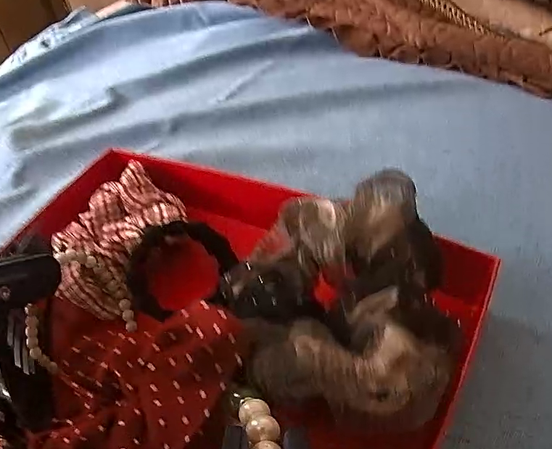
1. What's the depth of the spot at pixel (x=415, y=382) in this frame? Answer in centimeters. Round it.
13 cm
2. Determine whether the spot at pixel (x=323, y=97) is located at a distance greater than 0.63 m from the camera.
no
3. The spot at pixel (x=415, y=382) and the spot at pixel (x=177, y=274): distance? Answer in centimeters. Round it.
14 cm
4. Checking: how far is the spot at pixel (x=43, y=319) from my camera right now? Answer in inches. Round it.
8 in
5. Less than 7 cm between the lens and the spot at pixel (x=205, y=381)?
no
